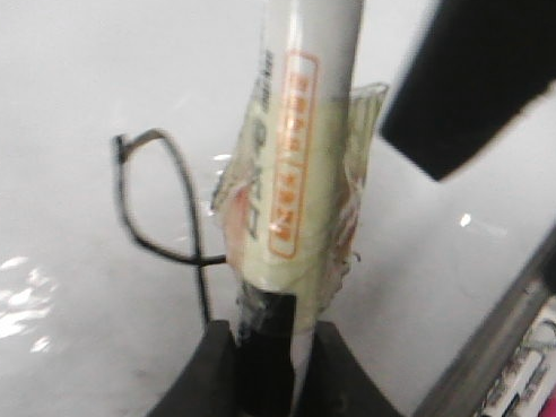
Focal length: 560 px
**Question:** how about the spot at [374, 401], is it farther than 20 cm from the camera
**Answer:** No

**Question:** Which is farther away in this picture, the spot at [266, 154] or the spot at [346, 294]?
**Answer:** The spot at [346, 294]

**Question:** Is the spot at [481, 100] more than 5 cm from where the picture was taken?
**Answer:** Yes

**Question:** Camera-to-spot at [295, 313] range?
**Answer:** About 9.0 cm

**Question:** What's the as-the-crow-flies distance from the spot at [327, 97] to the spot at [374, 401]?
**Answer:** About 4.5 cm

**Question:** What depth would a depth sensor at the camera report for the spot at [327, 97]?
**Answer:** About 7.6 cm

